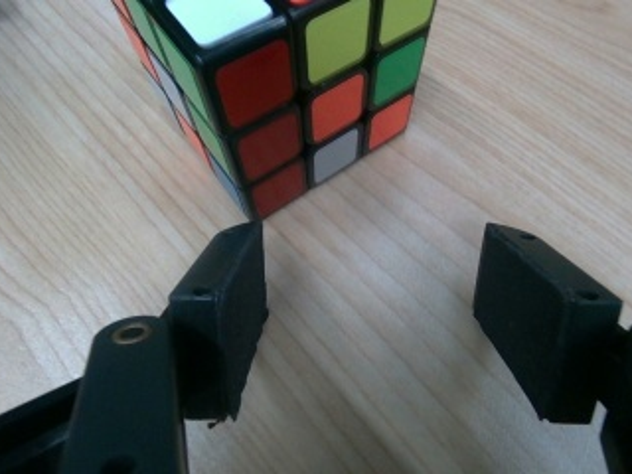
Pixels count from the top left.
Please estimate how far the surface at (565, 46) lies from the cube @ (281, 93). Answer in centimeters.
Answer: 12 centimeters
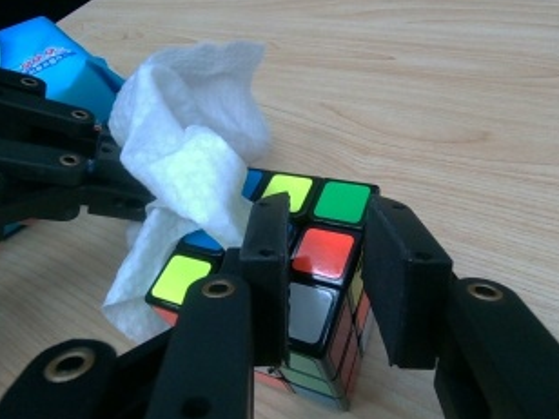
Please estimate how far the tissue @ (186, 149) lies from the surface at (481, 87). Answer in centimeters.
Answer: 18 centimeters
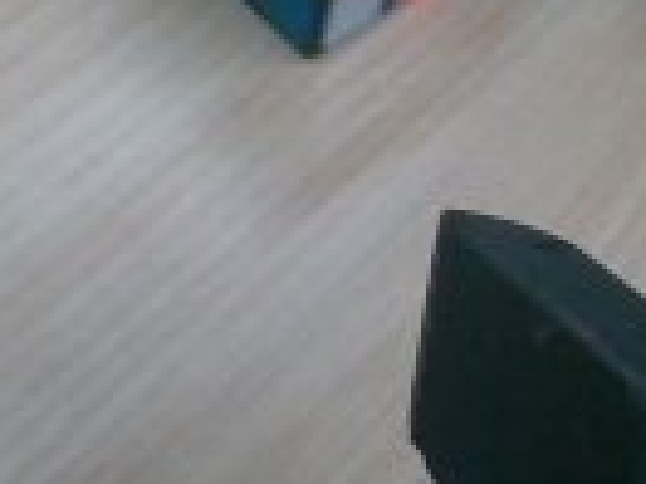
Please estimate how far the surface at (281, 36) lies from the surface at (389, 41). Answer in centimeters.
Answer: 2 centimeters
